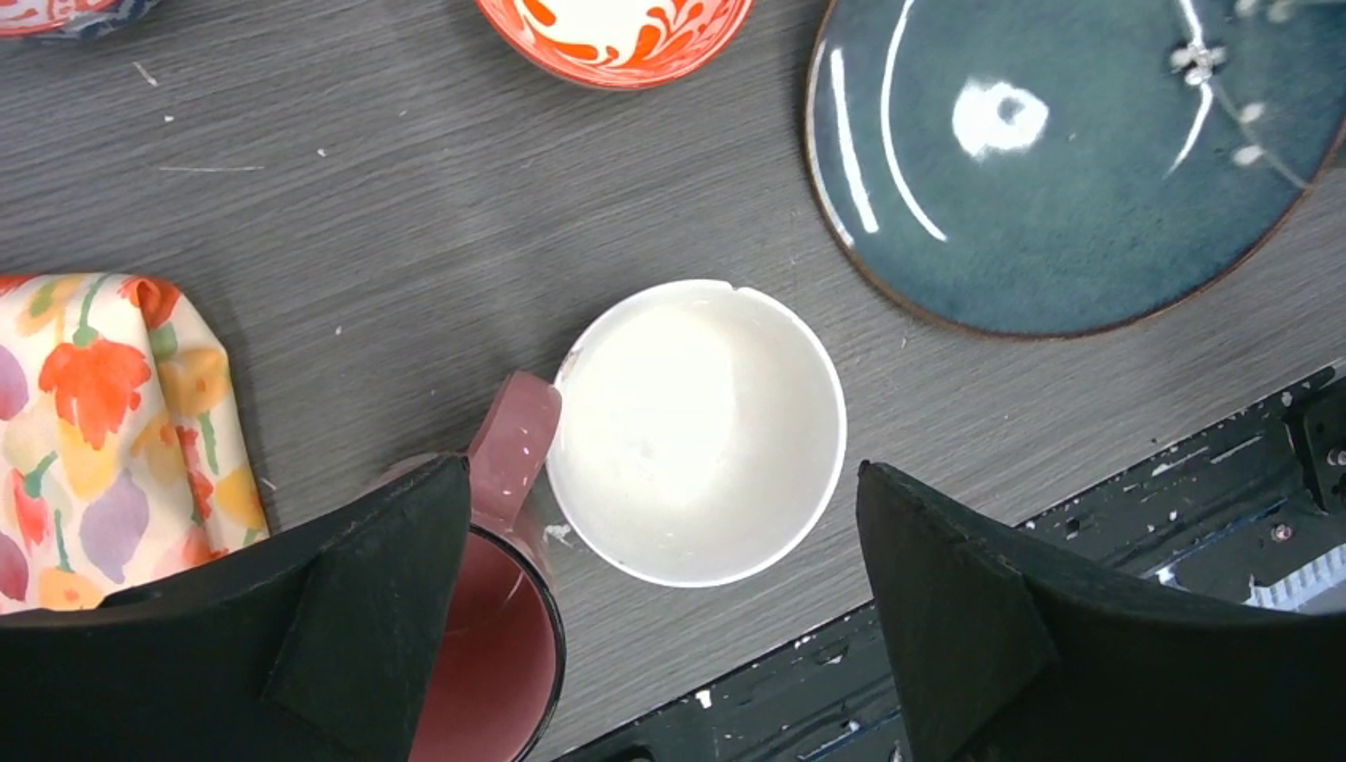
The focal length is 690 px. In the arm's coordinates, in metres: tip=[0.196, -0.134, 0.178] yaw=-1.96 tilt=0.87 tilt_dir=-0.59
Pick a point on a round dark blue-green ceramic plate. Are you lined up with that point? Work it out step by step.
Round dark blue-green ceramic plate: at (1067, 146)
Where the gripper would land, going straight down: (588, 421)
Offset right in the image ≈ 0.211 m
Offset up in the image ≈ 0.121 m
Image right, in the arm's axes = (cos(yaw), sin(yaw)) = (cos(-1.96), sin(-1.96)) = (-0.379, -0.925)
Image up, in the arm's axes = (-sin(yaw), cos(yaw)) = (0.925, -0.379)
Move = offset right · image right + offset up · image up = 0.211 · (-0.379, -0.925) + 0.121 · (0.925, -0.379) = (0.032, -0.241) m
Goal = tip + move = (0.196, -0.134) + (0.032, -0.241) = (0.228, -0.375) m
Distance to move = √(0.032² + (-0.241)²) = 0.243 m
Lined up (within 0.02 m)? 0.243 ≥ 0.02, so no
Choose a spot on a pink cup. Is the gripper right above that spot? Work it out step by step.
Pink cup: at (497, 673)
Where the gripper would land, going straight down: (588, 421)
Offset right in the image ≈ -0.037 m
Offset up in the image ≈ -0.086 m
Image right, in the arm's axes = (cos(yaw), sin(yaw)) = (cos(-1.96), sin(-1.96)) = (-0.379, -0.925)
Image up, in the arm's axes = (-sin(yaw), cos(yaw)) = (0.925, -0.379)
Move = offset right · image right + offset up · image up = -0.037 · (-0.379, -0.925) + (-0.086) · (0.925, -0.379) = (-0.066, 0.067) m
Goal = tip + move = (0.196, -0.134) + (-0.066, 0.067) = (0.130, -0.067) m
Distance to move = √((-0.066)² + 0.067²) = 0.094 m
Lined up (within 0.02 m)? 0.094 ≥ 0.02, so no
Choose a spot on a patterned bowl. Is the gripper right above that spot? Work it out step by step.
Patterned bowl: at (610, 43)
Where the gripper would land, going straight down: (588, 421)
Offset right in the image ≈ 0.009 m
Offset up in the image ≈ 0.156 m
Image right, in the arm's axes = (cos(yaw), sin(yaw)) = (cos(-1.96), sin(-1.96)) = (-0.379, -0.925)
Image up, in the arm's axes = (-sin(yaw), cos(yaw)) = (0.925, -0.379)
Move = offset right · image right + offset up · image up = 0.009 · (-0.379, -0.925) + 0.156 · (0.925, -0.379) = (0.141, -0.067) m
Goal = tip + move = (0.196, -0.134) + (0.141, -0.067) = (0.337, -0.201) m
Distance to move = √(0.141² + (-0.067)²) = 0.156 m
Lined up (within 0.02 m)? 0.156 ≥ 0.02, so no
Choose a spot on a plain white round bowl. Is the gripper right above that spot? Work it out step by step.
Plain white round bowl: at (699, 451)
Where the gripper would land, going straight down: (588, 421)
Offset right in the image ≈ 0.052 m
Offset up in the image ≈ -0.016 m
Image right, in the arm's axes = (cos(yaw), sin(yaw)) = (cos(-1.96), sin(-1.96)) = (-0.379, -0.925)
Image up, in the arm's axes = (-sin(yaw), cos(yaw)) = (0.925, -0.379)
Move = offset right · image right + offset up · image up = 0.052 · (-0.379, -0.925) + (-0.016) · (0.925, -0.379) = (-0.035, -0.042) m
Goal = tip + move = (0.196, -0.134) + (-0.035, -0.042) = (0.161, -0.176) m
Distance to move = √((-0.035)² + (-0.042)²) = 0.055 m
Lined up (within 0.02 m)? 0.055 ≥ 0.02, so no
